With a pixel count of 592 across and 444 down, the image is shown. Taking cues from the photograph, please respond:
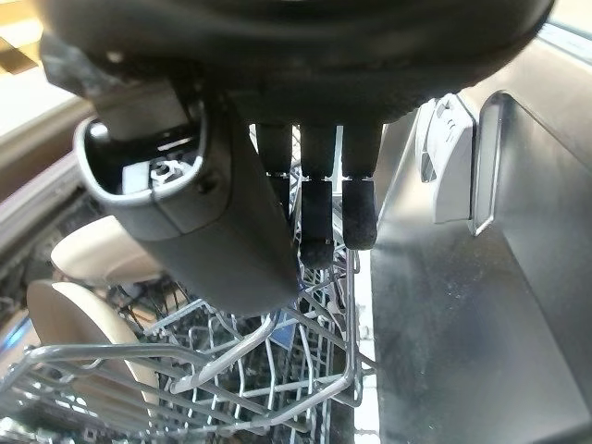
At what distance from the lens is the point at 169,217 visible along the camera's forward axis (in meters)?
0.058

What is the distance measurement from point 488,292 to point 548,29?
14.0cm

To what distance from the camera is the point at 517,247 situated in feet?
0.480

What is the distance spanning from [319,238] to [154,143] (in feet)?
0.258

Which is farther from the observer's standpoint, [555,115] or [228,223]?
[555,115]

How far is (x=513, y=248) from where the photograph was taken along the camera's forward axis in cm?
14.8

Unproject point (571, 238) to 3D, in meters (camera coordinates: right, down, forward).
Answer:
(0.114, 0.003, 0.115)

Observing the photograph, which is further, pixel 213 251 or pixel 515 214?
pixel 515 214

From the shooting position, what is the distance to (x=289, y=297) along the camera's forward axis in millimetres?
100

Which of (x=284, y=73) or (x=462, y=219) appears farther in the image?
(x=462, y=219)

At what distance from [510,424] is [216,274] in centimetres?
16.7

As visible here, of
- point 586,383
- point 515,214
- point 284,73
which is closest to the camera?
point 284,73

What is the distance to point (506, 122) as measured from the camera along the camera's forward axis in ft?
0.520

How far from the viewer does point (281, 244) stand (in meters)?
0.085

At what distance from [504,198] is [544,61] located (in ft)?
0.224

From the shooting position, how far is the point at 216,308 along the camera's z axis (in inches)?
3.74

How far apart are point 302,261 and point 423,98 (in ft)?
0.266

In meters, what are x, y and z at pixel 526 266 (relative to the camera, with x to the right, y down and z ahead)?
(0.114, 0.018, 0.139)

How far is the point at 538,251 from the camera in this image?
133mm

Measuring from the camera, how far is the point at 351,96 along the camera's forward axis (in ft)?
0.209

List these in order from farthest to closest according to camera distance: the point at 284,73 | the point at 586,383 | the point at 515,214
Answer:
the point at 515,214
the point at 586,383
the point at 284,73

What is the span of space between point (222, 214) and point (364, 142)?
6.8 centimetres

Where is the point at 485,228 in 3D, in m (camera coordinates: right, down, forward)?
(0.117, -0.002, 0.173)
